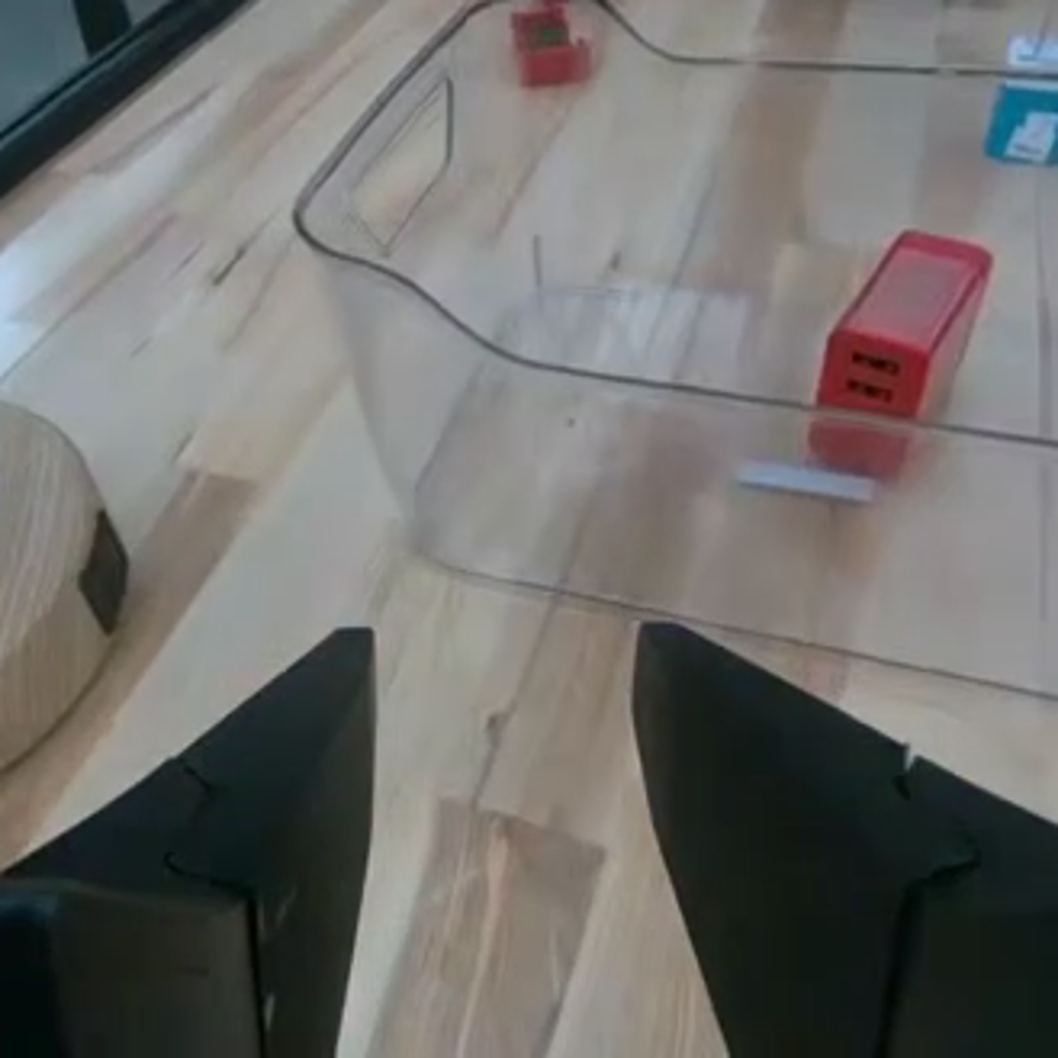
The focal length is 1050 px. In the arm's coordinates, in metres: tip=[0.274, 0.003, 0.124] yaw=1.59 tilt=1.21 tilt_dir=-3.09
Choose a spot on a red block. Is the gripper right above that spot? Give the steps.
Red block: at (905, 329)
Spot straight below the gripper: below the image
Error right in the image ≈ 0.116 m
Error up in the image ≈ 0.175 m
Image right, in the arm's axes = (cos(yaw), sin(yaw)) = (cos(1.59), sin(1.59)) = (-0.019, 1.000)
Image up, in the arm's axes = (-sin(yaw), cos(yaw)) = (-1.000, -0.019)
Move = error right × image right + error up × image up = 0.116 × (-0.019, 1.000) + 0.175 × (-1.000, -0.019) = (-0.177, 0.113) m
New position = tip + move = (0.274, 0.003) + (-0.177, 0.113) = (0.097, 0.116) m
Distance to move = √((-0.177)² + 0.113²) = 0.210 m
Lined up (within 0.02 m)? 0.210 ≥ 0.02, so no
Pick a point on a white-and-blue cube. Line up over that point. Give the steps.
White-and-blue cube: at (1040, 107)
Spot straight below the gripper: below the image
Error right in the image ≈ 0.234 m
Error up in the image ≈ 0.348 m
Image right, in the arm's axes = (cos(yaw), sin(yaw)) = (cos(1.59), sin(1.59)) = (-0.019, 1.000)
Image up, in the arm's axes = (-sin(yaw), cos(yaw)) = (-1.000, -0.019)
Move = error right × image right + error up × image up = 0.234 × (-0.019, 1.000) + 0.348 × (-1.000, -0.019) = (-0.352, 0.227) m
New position = tip + move = (0.274, 0.003) + (-0.352, 0.227) = (-0.078, 0.230) m
Distance to move = √((-0.352)² + 0.227²) = 0.419 m
Lined up before moving (within 0.02 m)? 0.419 ≥ 0.02, so no
